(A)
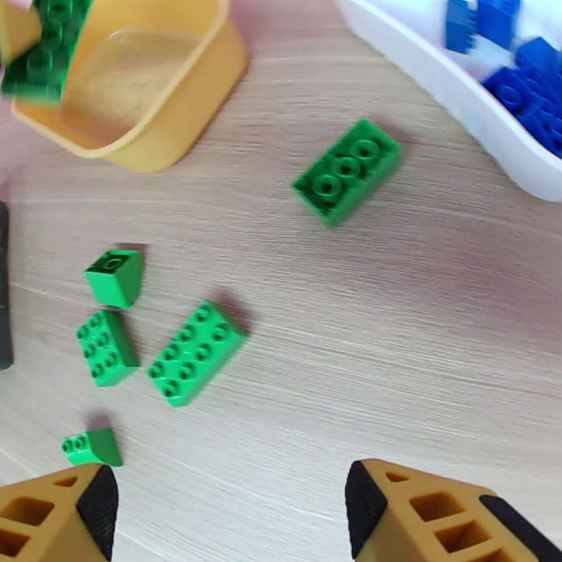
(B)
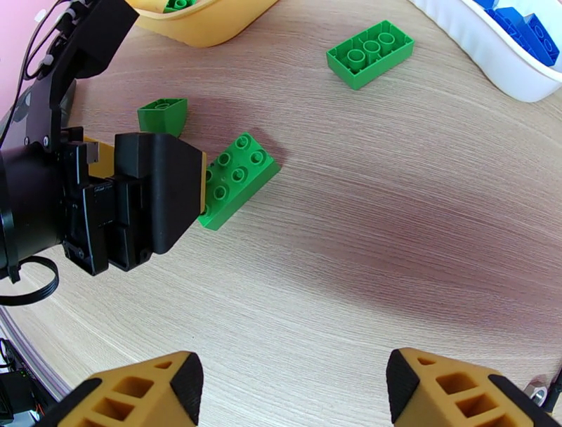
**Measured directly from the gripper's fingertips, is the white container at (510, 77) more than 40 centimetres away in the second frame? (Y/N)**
N

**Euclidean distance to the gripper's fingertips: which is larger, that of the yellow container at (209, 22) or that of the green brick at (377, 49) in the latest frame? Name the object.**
the yellow container

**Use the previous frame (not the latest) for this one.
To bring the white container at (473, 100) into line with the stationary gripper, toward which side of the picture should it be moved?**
left

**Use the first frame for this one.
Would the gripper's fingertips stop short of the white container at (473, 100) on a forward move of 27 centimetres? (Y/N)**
N

